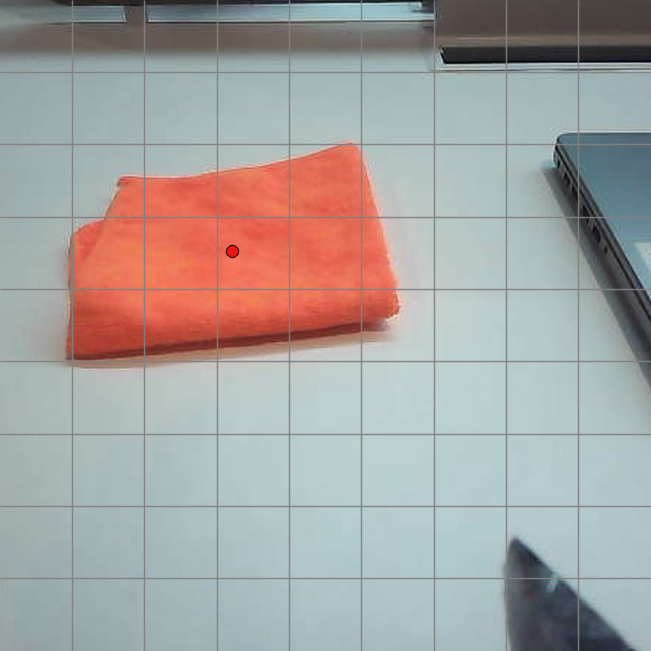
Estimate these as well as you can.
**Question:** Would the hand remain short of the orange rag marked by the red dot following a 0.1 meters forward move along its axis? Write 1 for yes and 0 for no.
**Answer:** 1

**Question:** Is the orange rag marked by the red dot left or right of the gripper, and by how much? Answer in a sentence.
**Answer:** My estimate is 0.033 meters to the left.

